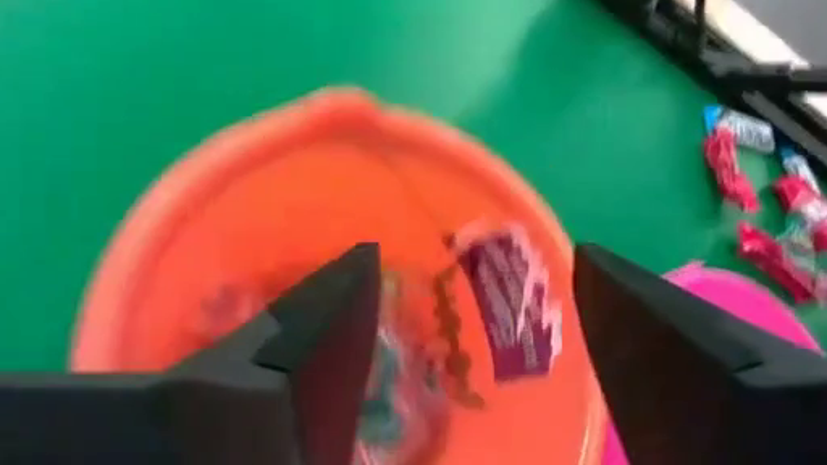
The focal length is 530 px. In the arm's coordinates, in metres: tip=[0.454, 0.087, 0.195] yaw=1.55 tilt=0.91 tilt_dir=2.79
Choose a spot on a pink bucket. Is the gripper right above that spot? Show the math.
Pink bucket: pixel (729, 289)
Going straight down, the gripper lands at: (310, 384)
Offset right in the picture ≈ 0.187 m
Offset up in the picture ≈ 0.040 m
Picture right, in the arm's axes = (cos(yaw), sin(yaw)) = (cos(1.55), sin(1.55)) = (0.021, 1.000)
Picture up, in the arm's axes = (-sin(yaw), cos(yaw)) = (-1.000, 0.021)
Move = offset right · picture right + offset up · picture up = 0.187 · (0.021, 1.000) + 0.040 · (-1.000, 0.021) = (-0.036, 0.188) m
Target = tip + move = (0.454, 0.087) + (-0.036, 0.188) = (0.418, 0.275) m
Distance to move = √((-0.036)² + 0.188²) = 0.191 m
Lined up (within 0.02 m)? 0.191 ≥ 0.02, so no
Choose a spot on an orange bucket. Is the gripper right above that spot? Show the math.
Orange bucket: pixel (338, 173)
Going straight down, the gripper lands at: (310, 384)
Offset right in the picture ≈ -0.016 m (as if seen from straight overhead; perspective puts the point's pixel right of the landing spot)
Offset up in the picture ≈ 0.066 m
Picture right, in the arm's axes = (cos(yaw), sin(yaw)) = (cos(1.55), sin(1.55)) = (0.021, 1.000)
Picture up, in the arm's axes = (-sin(yaw), cos(yaw)) = (-1.000, 0.021)
Move = offset right · picture right + offset up · picture up = -0.016 · (0.021, 1.000) + 0.066 · (-1.000, 0.021) = (-0.066, -0.015) m
Target = tip + move = (0.454, 0.087) + (-0.066, -0.015) = (0.388, 0.072) m
Distance to move = √((-0.066)² + (-0.015)²) = 0.068 m
Lined up (within 0.02 m)? 0.068 ≥ 0.02, so no
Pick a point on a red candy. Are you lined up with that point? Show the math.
Red candy: pixel (721, 150)
Going straight down, the gripper lands at: (310, 384)
Offset right in the picture ≈ 0.347 m
Offset up in the picture ≈ 0.212 m
Picture right, in the arm's axes = (cos(yaw), sin(yaw)) = (cos(1.55), sin(1.55)) = (0.021, 1.000)
Picture up, in the arm's axes = (-sin(yaw), cos(yaw)) = (-1.000, 0.021)
Move = offset right · picture right + offset up · picture up = 0.347 · (0.021, 1.000) + 0.212 · (-1.000, 0.021) = (-0.205, 0.351) m
Target = tip + move = (0.454, 0.087) + (-0.205, 0.351) = (0.249, 0.438) m
Distance to move = √((-0.205)² + 0.351²) = 0.406 m
Lined up (within 0.02 m)? 0.406 ≥ 0.02, so no
